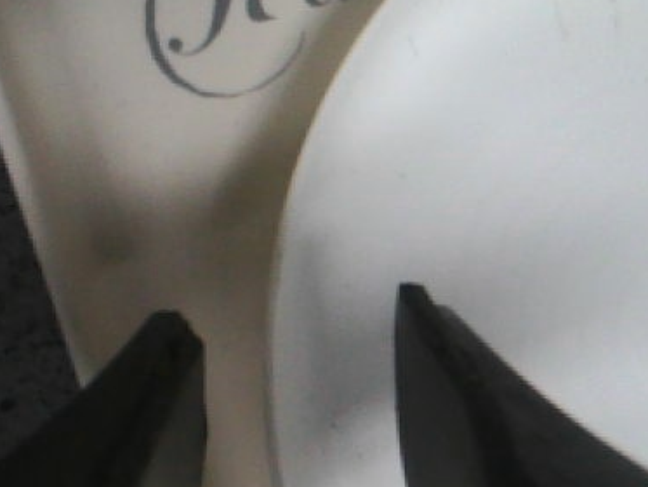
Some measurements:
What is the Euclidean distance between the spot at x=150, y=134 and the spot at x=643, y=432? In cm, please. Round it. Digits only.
11
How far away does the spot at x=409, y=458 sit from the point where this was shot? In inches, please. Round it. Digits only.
5
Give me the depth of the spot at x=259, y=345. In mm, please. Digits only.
153
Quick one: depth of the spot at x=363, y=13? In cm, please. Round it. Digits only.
15
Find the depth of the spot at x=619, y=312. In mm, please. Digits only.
176
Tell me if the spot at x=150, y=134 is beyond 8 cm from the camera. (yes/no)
Yes
